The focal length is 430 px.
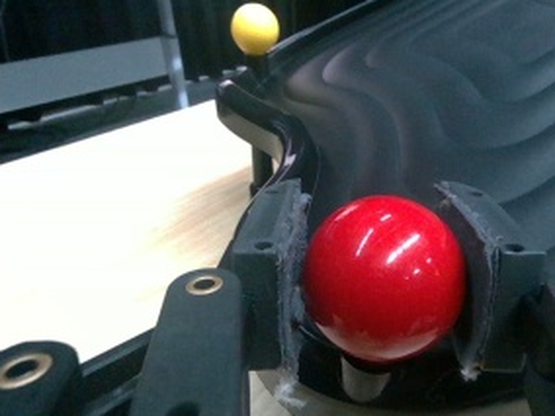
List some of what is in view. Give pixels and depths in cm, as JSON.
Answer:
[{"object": "red ball knob", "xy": [384, 278], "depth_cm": 7.7}]

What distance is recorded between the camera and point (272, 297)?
76 mm

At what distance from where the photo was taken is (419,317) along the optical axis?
0.248 feet

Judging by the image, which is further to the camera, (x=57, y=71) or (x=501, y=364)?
(x=57, y=71)

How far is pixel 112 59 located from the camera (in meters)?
1.667

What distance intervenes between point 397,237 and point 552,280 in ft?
0.090

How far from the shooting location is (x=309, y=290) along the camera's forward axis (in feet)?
0.282

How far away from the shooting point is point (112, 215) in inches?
13.71

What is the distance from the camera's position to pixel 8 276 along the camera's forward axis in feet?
0.972

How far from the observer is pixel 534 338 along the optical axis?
0.218 ft

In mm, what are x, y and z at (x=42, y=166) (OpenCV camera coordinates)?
(-216, -38, 422)

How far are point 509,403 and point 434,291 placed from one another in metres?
0.036

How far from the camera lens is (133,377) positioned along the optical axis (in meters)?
0.070

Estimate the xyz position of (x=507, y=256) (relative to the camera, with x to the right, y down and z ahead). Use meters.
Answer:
(0.040, 0.008, 0.069)

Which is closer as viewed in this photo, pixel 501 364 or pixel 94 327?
pixel 501 364

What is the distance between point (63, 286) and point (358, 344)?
10.08 inches

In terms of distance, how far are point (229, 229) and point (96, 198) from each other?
4.88 inches

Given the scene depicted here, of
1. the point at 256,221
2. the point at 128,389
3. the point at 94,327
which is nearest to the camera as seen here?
the point at 128,389
